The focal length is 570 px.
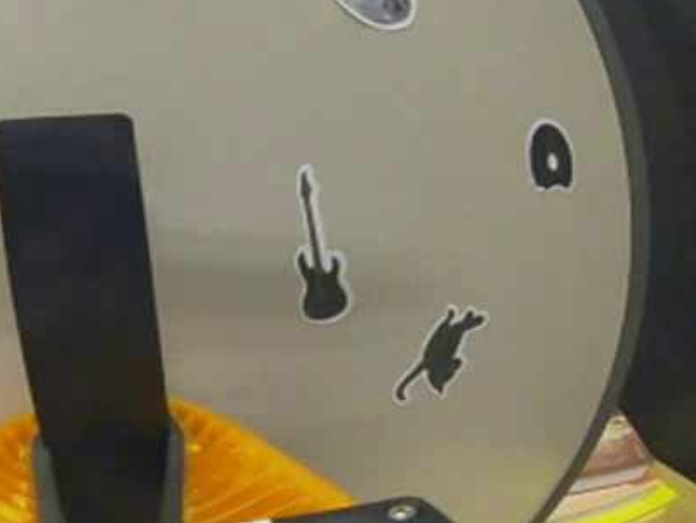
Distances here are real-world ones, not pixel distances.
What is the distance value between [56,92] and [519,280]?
0.184 m

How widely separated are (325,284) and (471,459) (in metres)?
0.113

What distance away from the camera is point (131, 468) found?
4.80 inches

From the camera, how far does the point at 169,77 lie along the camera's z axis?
0.486ft

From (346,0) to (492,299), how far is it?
0.133 m

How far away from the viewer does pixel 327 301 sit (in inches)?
7.04

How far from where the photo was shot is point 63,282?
4.23 inches

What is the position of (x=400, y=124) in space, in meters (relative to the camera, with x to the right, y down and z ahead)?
(0.020, -0.052, 0.188)

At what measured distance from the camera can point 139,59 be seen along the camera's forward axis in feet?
0.470

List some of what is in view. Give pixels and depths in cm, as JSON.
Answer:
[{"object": "cabinet door", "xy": [379, 125], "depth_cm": 18.4}, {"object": "door handle", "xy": [78, 317], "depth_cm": 11.0}]

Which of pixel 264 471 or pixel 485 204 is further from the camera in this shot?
pixel 485 204

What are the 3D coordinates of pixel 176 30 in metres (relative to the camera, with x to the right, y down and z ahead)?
(-0.048, -0.080, 0.149)

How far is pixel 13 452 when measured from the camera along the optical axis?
101 millimetres

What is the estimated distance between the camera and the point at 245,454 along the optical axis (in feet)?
0.394

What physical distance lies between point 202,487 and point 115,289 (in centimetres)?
5.3

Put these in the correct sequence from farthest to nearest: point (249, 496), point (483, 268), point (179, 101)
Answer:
point (483, 268), point (179, 101), point (249, 496)

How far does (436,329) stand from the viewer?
20.2 centimetres

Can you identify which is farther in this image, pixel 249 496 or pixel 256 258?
pixel 256 258
